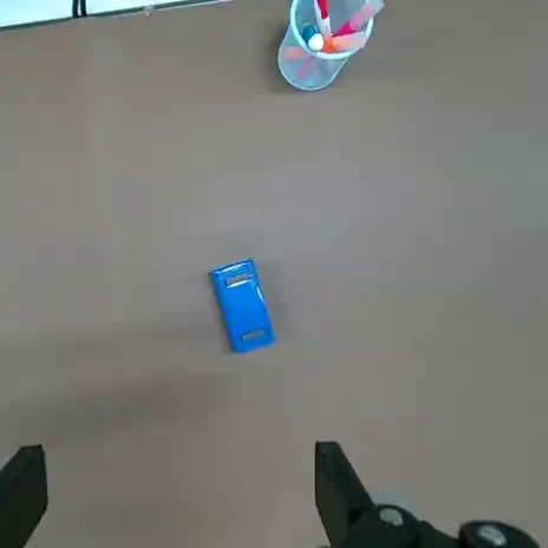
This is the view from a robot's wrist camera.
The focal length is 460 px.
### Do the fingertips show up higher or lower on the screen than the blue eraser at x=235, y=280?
lower

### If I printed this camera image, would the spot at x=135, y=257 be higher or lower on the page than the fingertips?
higher

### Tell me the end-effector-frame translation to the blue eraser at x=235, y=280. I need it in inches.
right: 1.5 in; up: 0.5 in; forward: 16.2 in

